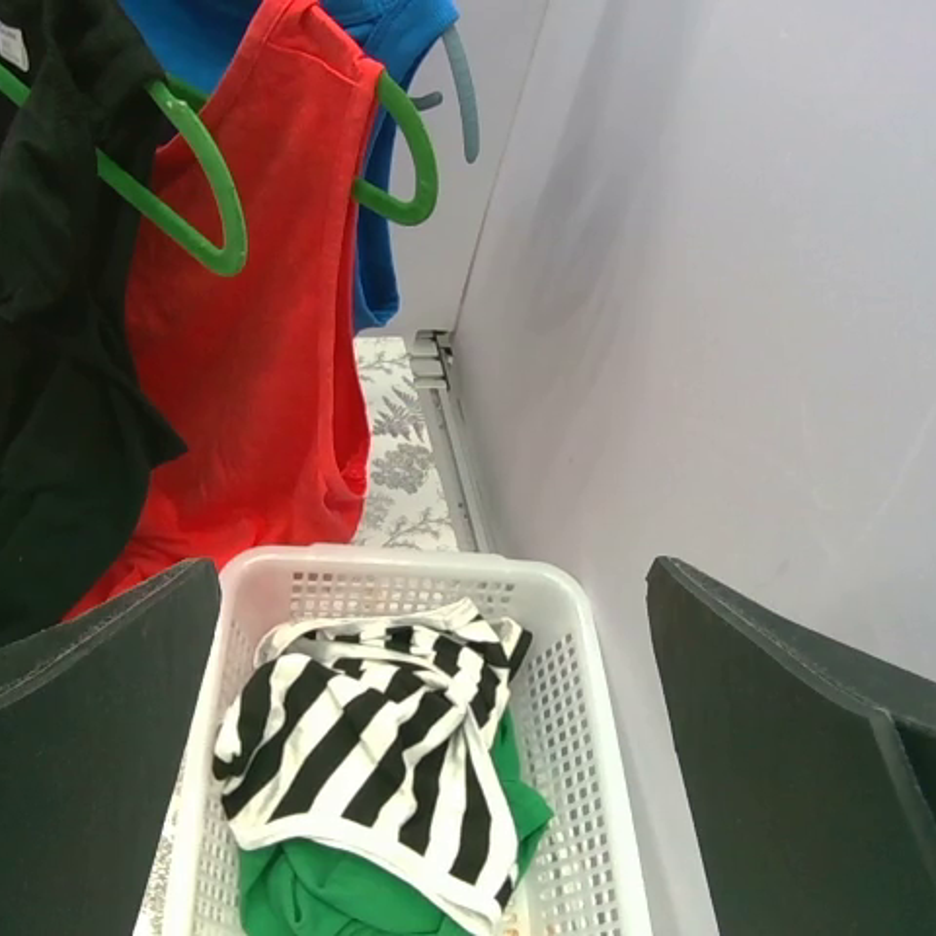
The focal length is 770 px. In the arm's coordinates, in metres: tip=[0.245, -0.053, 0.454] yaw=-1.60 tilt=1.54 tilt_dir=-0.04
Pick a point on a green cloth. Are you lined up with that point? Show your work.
Green cloth: at (305, 888)
Where the gripper would land if it went straight down: (311, 908)
Error right in the image ≈ -0.005 m
Error up in the image ≈ 0.011 m
Image right, in the arm's axes = (cos(yaw), sin(yaw)) = (cos(-1.60), sin(-1.60)) = (-0.029, -1.000)
Image up, in the arm's axes = (-sin(yaw), cos(yaw)) = (1.000, -0.029)
Move = error right × image right + error up × image up = -0.005 × (-0.029, -1.000) + 0.011 × (1.000, -0.029) = (0.011, 0.005) m
Goal = tip + move = (0.245, -0.053) + (0.011, 0.005) = (0.256, -0.048) m
Distance to move = √(0.011² + 0.005²) = 0.012 m
Lined up (within 0.02 m)? 0.012 < 0.02, so yes
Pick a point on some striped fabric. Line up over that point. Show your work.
Striped fabric: at (355, 736)
Where the gripper would land if it went straight down: (311, 908)
Error right in the image ≈ 0.016 m
Error up in the image ≈ 0.095 m
Image right, in the arm's axes = (cos(yaw), sin(yaw)) = (cos(-1.60), sin(-1.60)) = (-0.029, -1.000)
Image up, in the arm's axes = (-sin(yaw), cos(yaw)) = (1.000, -0.029)
Move = error right × image right + error up × image up = 0.016 × (-0.029, -1.000) + 0.095 × (1.000, -0.029) = (0.095, -0.019) m
Goal = tip + move = (0.245, -0.053) + (0.095, -0.019) = (0.340, -0.072) m
Distance to move = √(0.095² + (-0.019)²) = 0.097 m
Lined up before moving (within 0.02 m)? 0.097 ≥ 0.02, so no
